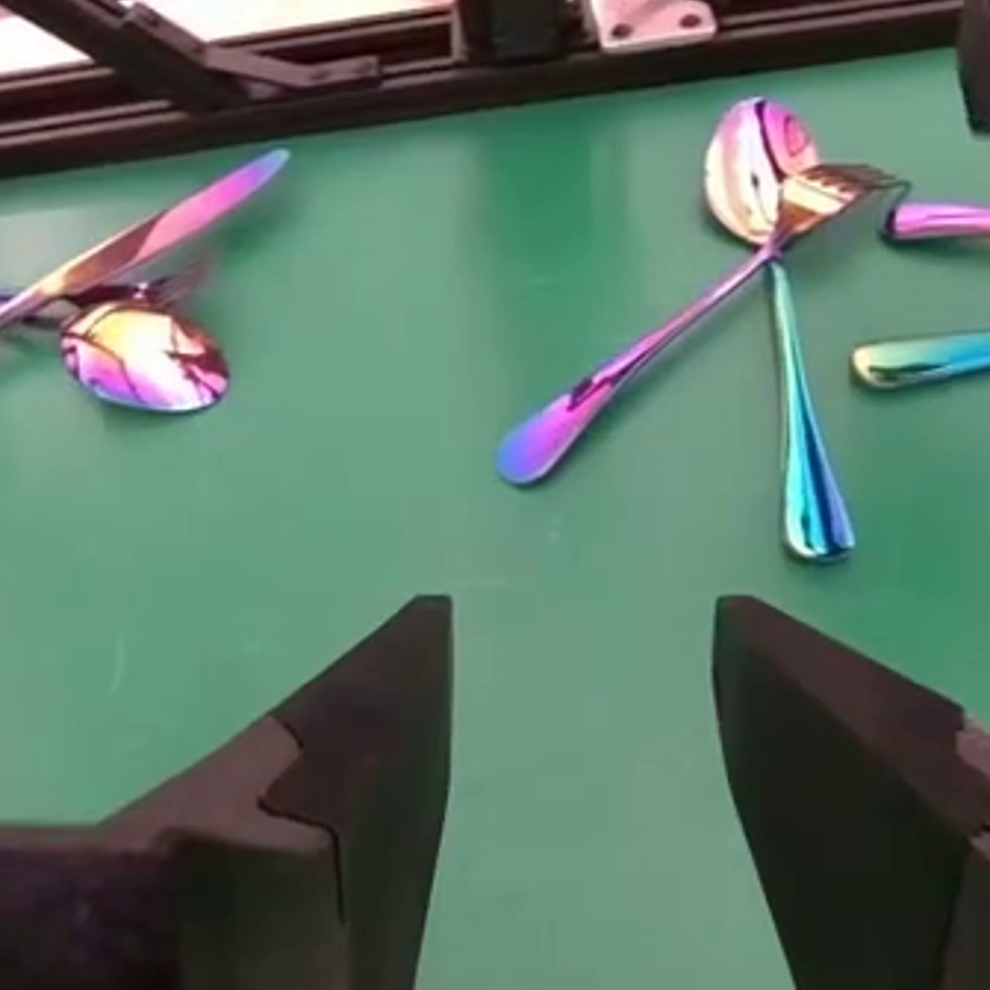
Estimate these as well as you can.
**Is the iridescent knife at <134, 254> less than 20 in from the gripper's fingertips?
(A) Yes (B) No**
A

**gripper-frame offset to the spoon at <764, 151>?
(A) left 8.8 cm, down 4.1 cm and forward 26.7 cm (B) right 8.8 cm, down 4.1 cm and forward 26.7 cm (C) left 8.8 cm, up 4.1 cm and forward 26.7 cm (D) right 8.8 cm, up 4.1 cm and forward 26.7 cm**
D

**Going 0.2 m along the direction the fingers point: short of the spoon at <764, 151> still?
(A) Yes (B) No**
A

